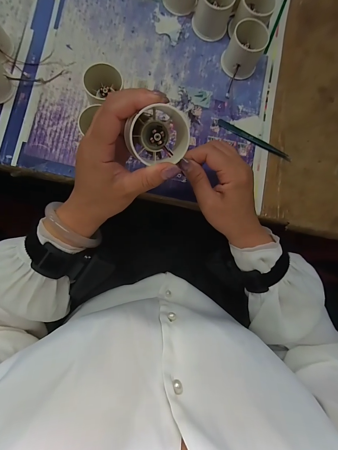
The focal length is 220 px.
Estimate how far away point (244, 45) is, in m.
0.310
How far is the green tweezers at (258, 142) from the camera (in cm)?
35.1
